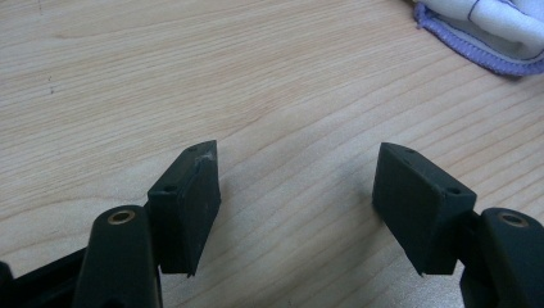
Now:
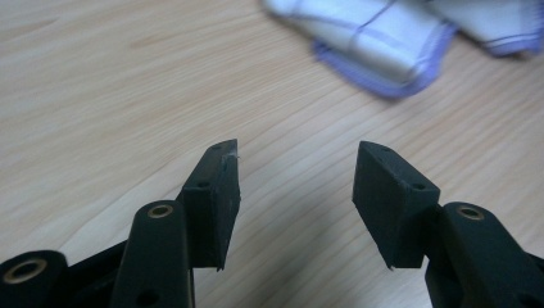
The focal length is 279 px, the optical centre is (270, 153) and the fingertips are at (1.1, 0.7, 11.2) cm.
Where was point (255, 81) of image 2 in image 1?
[353, 42]
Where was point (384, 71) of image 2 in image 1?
[507, 43]
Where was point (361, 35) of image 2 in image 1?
[486, 0]
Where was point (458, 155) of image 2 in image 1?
out of view
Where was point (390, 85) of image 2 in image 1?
[510, 61]
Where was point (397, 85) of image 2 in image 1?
[518, 61]
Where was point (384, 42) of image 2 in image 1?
[514, 9]
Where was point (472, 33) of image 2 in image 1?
out of view
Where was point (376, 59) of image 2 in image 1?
[502, 29]
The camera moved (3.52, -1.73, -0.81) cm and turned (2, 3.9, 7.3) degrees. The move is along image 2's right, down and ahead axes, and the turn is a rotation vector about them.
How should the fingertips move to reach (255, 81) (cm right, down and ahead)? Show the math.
Same point in image 1: (353, 42)
Lens distortion: small
Without the rotation = (353, 42) rotated by (-2, -3.9, -7.3) degrees = (318, 47)
Shift in x = 318 - 255 = 63 px
Pixels from centre = 318 - 270 = 48 px
Depth = (focal length · move right - pixels from centre · move ahead) / shift = (279 · 3.52 - 48 · (-0.81)) / 63 = (982.08 - (-38.88)) / 63 = 1020.96 / 63 = 16.2 cm
Right of the camera = (x - centre x) · depth / focal length = (255 - 270) · 16.2 / 279 = -0.9 cm
Down from the camera = (y - centre y) · depth / focal length = (81 - 153) · 16.2 / 279 = -4.2 cm
Offset = (right, down, depth) - fingertips = (-0.9, -4.2, 16.2) - (1.1, 0.7, 11.2) = (-2.0, -4.9, 5.0) cm
Between the fingers? no
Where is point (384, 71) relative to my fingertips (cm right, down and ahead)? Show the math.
Same point in image 1: (507, 43)
Lens distortion: small
Without the rotation = (507, 43) rotated by (-2, -3.9, -7.3) degrees = (459, 33)
Shift in x = 459 - 384 = 75 px
Pixels from centre = 459 - 270 = 189 px
Depth = (focal length · move right - pixels from centre · move ahead) / shift = (279 · 3.52 - 189 · (-0.81)) / 75 = (982.08 - (-153.09)) / 75 = 1135.17 / 75 = 15.1 cm
Right of the camera = (x - centre x) · depth / focal length = (384 - 270) · 15.1 / 279 = 6.2 cm
Down from the camera = (y - centre y) · depth / focal length = (71 - 153) · 15.1 / 279 = -4.4 cm
Offset = (right, down, depth) - fingertips = (6.2, -4.4, 15.1) - (1.1, 0.7, 11.2) = (5.1, -5.1, 3.9) cm
Between the fingers? no
